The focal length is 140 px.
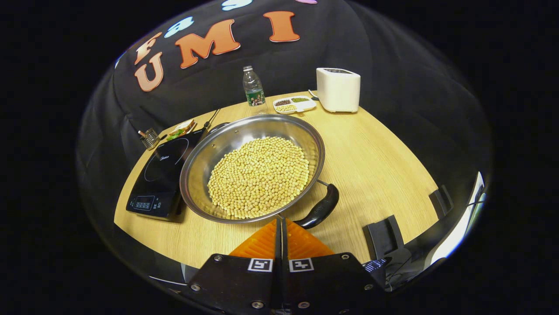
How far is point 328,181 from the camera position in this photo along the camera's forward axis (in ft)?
0.837

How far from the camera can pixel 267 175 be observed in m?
0.266

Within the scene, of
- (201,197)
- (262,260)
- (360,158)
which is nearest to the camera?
(262,260)

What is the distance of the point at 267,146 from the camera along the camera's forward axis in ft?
1.049

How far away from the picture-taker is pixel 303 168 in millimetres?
258

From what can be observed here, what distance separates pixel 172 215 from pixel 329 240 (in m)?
0.288

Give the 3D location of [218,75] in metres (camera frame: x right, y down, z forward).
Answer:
(-0.338, -0.529, 0.572)

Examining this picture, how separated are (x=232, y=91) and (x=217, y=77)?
13.6 centimetres

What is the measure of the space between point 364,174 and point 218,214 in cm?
28.7

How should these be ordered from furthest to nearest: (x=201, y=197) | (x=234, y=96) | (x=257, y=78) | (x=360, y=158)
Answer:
(x=234, y=96) > (x=257, y=78) > (x=360, y=158) > (x=201, y=197)

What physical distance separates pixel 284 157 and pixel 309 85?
2.142 feet

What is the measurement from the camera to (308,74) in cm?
63.8

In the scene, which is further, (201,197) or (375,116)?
(375,116)

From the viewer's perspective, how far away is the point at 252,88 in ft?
1.296

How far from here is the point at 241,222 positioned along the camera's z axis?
0.482ft

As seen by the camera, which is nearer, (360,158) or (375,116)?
(360,158)

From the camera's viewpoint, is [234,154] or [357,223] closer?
[357,223]

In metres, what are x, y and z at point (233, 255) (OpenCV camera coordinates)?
(-0.034, 0.077, 0.075)

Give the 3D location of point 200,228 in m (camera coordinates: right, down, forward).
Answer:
(-0.153, 0.147, 0.209)

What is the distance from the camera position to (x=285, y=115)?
300 millimetres

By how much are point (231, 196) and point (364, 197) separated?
0.801ft

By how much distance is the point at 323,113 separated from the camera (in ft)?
1.469

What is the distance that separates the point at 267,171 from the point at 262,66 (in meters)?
0.675
